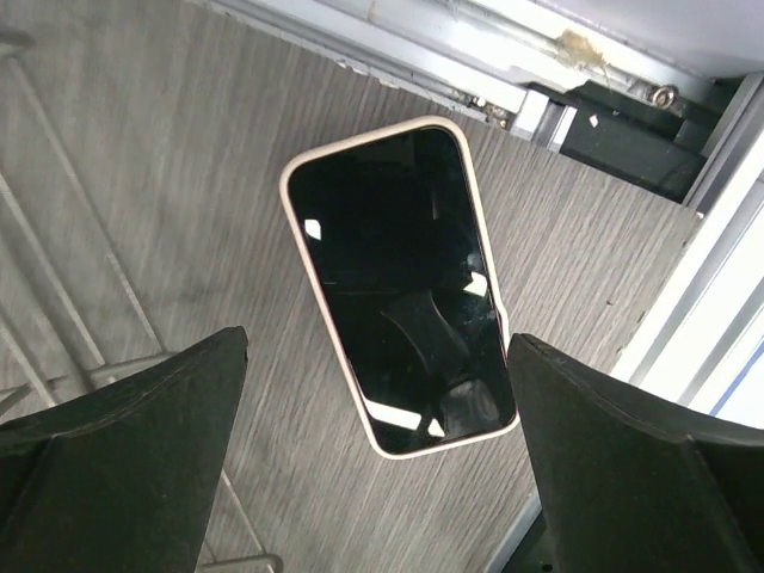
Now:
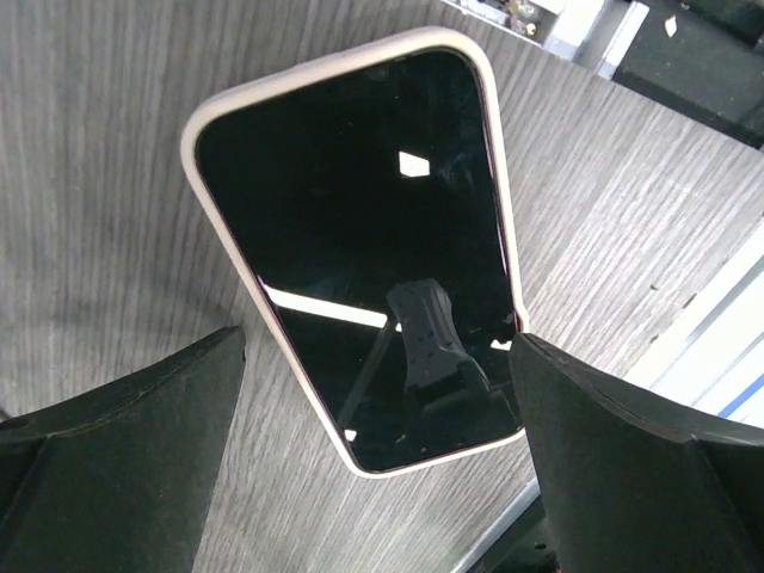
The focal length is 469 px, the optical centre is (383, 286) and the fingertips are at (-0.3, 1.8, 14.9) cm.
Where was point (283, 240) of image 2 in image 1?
[336, 248]
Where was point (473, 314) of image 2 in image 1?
[465, 310]
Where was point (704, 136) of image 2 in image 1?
[622, 186]
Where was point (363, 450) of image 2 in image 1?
[384, 431]
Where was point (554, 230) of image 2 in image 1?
[524, 252]
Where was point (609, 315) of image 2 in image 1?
[577, 325]
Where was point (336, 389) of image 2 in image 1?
[365, 369]
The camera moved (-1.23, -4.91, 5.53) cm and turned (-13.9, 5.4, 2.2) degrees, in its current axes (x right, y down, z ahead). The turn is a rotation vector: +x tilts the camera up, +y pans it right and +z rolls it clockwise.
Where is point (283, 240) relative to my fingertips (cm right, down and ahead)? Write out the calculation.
In image 1: (336, 248)
Lens distortion: small
Corrected for the turn = (336, 248) rotated by (13.9, -5.4, -2.2) degrees = (283, 130)
Shift in y = 130 − 240 = -110 px
Pixels from centre = 130 − 286 = -156 px
Depth = (focal length × move down − pixels from centre × move ahead) ÷ shift = (469 × (-4.91) − (-156) × 5.53) ÷ (-110) = (-2302.79 − (-862.68)) ÷ (-110) = -1440.11 ÷ (-110) = 13.1 cm
Right of the camera = (x − centre x) × depth ÷ focal length = (283 − 383) × 13.1 ÷ 469 = -2.8 cm
Down from the camera = (y − centre y) × depth ÷ focal length = (240 − 286) × 13.1 ÷ 469 = -1.3 cm
From the fingertips = (right, down, depth) − fingertips = (-2.8, -1.3, 13.1) − (-0.3, 1.8, 14.9) = (-2.5, -3.1, -1.8) cm
Would the fingertips close on that exact spot? no
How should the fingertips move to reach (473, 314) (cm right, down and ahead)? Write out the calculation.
In image 1: (465, 310)
Lens distortion: small
Corrected for the turn = (465, 310) rotated by (13.9, -5.4, -2.2) degrees = (420, 193)
Shift in y = 193 − 314 = -121 px
Pixels from centre = 193 − 286 = -93 px
Depth = (focal length × move down − pixels from centre × move ahead) ÷ shift = (469 × (-4.91) − (-93) × 5.53) ÷ (-121) = (-2302.79 − (-514.29)) ÷ (-121) = -1788.5 ÷ (-121) = 14.8 cm
Right of the camera = (x − centre x) × depth ÷ focal length = (473 − 383) × 14.8 ÷ 469 = 2.8 cm
Down from the camera = (y − centre y) × depth ÷ focal length = (314 − 286) × 14.8 ÷ 469 = 0.9 cm
From the fingertips = (right, down, depth) − fingertips = (2.8, 0.9, 14.8) − (-0.3, 1.8, 14.9) = (3.1, -0.9, -0.1) cm
Would the fingertips close on that exact spot? maybe
